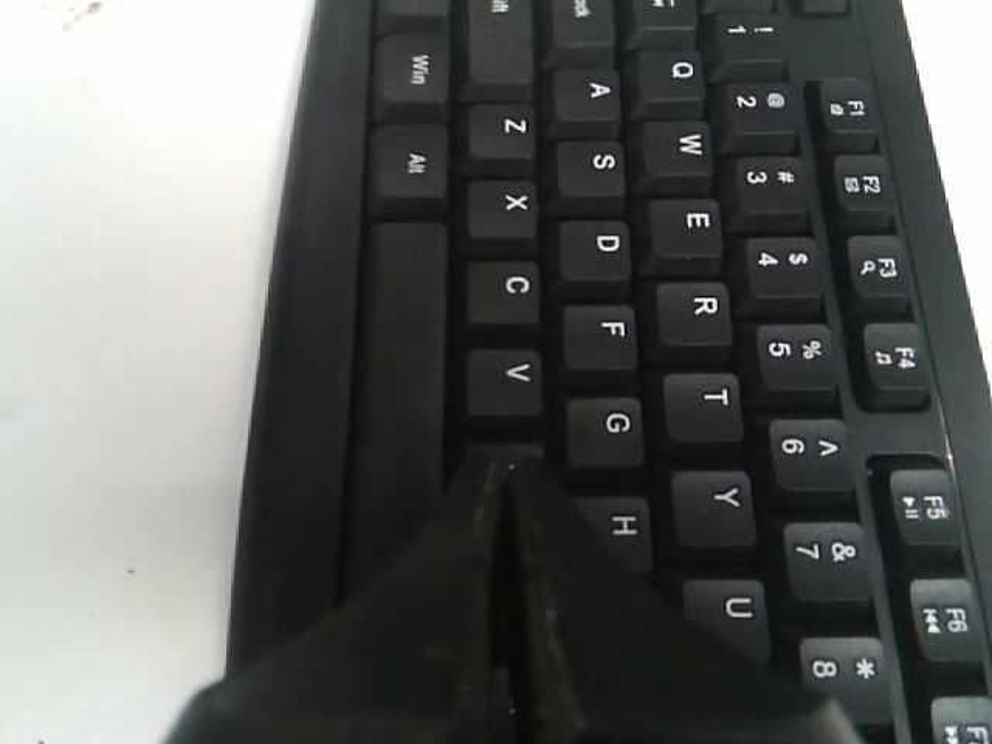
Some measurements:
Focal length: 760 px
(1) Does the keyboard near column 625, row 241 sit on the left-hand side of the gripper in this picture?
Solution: Nope.
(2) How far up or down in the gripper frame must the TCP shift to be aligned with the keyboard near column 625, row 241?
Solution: Up by 3.8cm.
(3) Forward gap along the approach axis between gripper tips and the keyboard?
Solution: 5.3cm.
